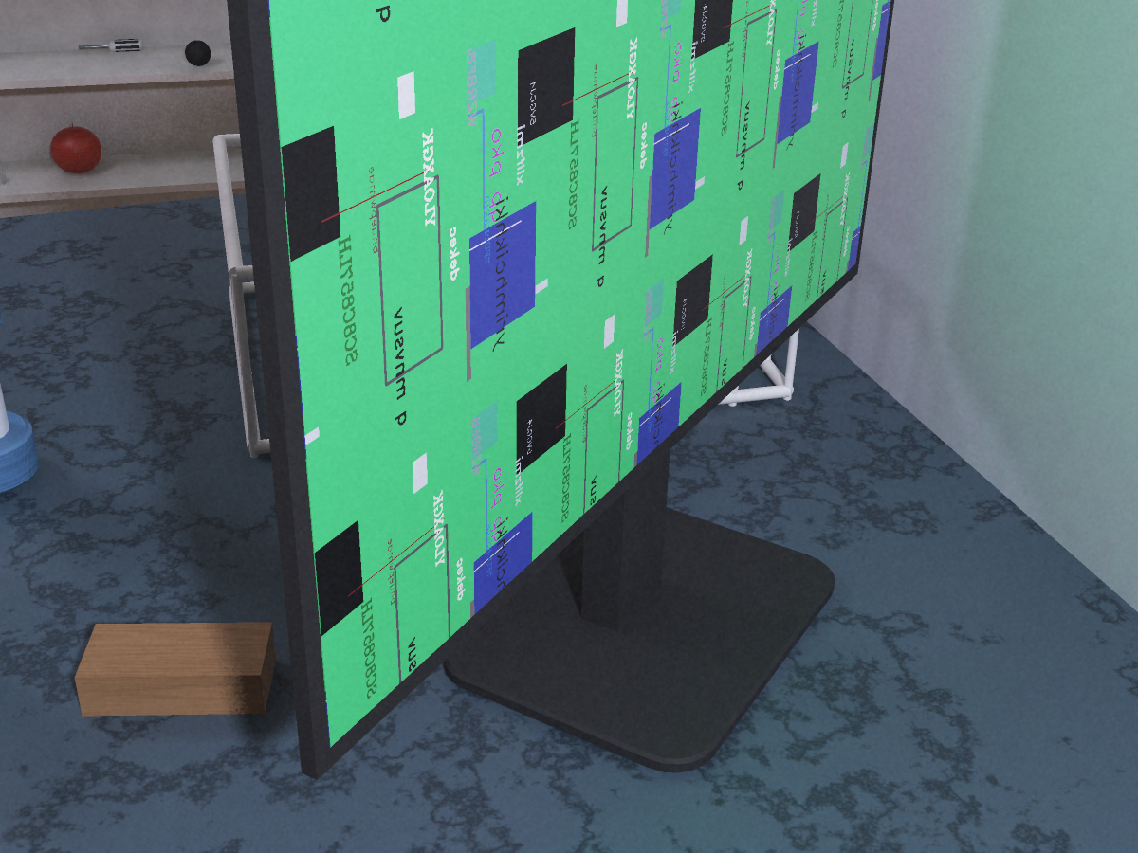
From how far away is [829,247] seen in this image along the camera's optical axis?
95.1 cm

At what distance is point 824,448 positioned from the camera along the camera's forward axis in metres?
1.047

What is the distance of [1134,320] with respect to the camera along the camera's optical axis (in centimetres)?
84.6

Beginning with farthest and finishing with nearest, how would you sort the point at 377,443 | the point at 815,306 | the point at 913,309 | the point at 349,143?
the point at 913,309
the point at 815,306
the point at 377,443
the point at 349,143

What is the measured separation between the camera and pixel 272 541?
92.8cm

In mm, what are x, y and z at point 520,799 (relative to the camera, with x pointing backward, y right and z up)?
(-732, -25, -193)

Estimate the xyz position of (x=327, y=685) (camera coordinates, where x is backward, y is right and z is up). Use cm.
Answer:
(-55.8, -9.5, -10.2)

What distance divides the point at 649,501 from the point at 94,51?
1.818m

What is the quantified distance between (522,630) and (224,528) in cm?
23.2

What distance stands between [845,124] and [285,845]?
1.812ft

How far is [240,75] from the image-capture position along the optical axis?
43.1 cm

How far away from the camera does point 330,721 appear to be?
56.7 cm

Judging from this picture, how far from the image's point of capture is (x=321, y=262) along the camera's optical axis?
481 millimetres

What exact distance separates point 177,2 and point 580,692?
185.9cm

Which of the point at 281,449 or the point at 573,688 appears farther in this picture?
the point at 573,688

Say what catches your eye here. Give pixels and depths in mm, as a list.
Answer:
- block (176, 669): 773 mm

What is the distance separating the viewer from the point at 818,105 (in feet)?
2.815

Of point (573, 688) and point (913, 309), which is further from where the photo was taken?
point (913, 309)
